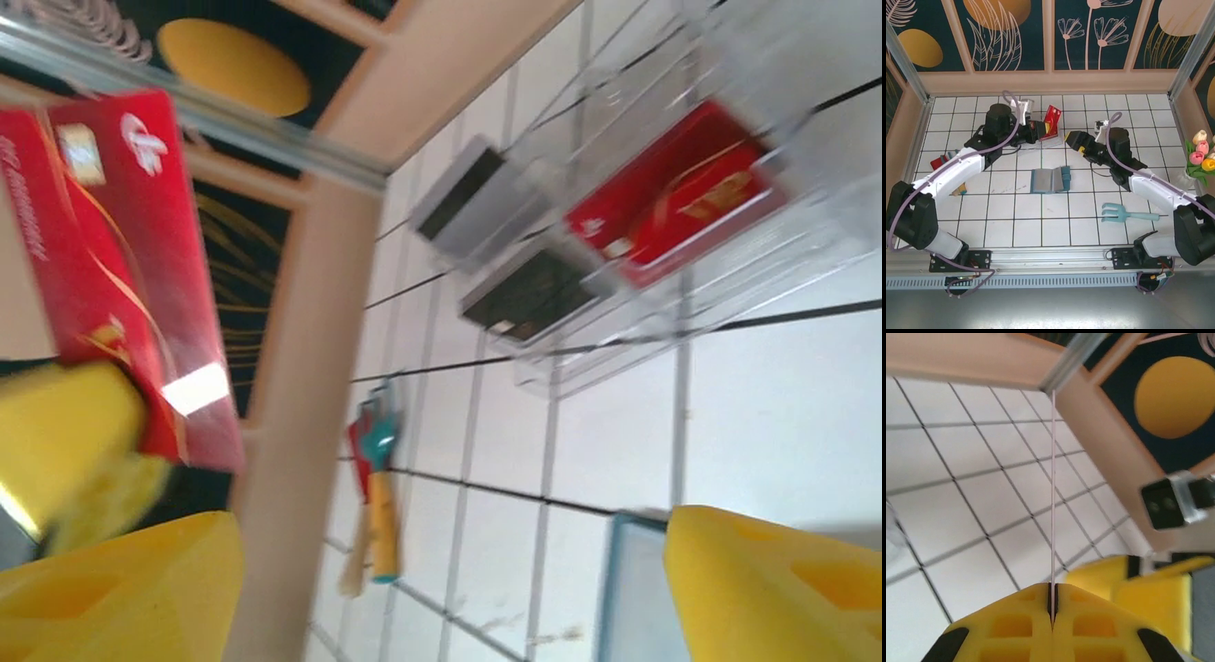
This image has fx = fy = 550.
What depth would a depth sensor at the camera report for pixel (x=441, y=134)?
0.647 m
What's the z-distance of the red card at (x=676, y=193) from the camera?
0.246 m
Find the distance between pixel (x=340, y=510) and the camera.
0.656 m
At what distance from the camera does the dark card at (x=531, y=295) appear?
0.322 m
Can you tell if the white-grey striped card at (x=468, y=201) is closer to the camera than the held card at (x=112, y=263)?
no
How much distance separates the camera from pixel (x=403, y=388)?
0.581 m
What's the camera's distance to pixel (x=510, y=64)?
0.540 m
